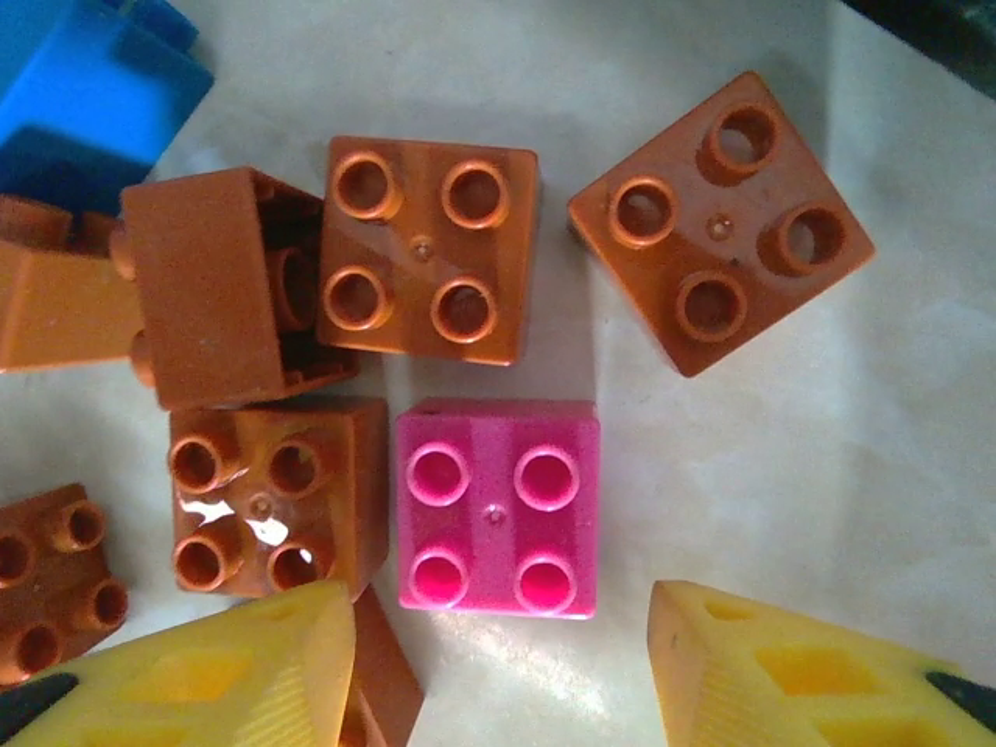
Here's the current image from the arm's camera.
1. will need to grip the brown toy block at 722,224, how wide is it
About 31 millimetres
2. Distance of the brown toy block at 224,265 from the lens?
About 82 millimetres
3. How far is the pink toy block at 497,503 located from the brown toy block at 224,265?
About 51 millimetres
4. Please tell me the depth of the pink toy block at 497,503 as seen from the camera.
About 93 millimetres
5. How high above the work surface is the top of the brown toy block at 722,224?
About 25 millimetres
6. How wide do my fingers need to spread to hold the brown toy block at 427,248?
About 31 millimetres
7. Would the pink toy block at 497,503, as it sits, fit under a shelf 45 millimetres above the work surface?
Yes
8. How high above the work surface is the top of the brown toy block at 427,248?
About 25 millimetres
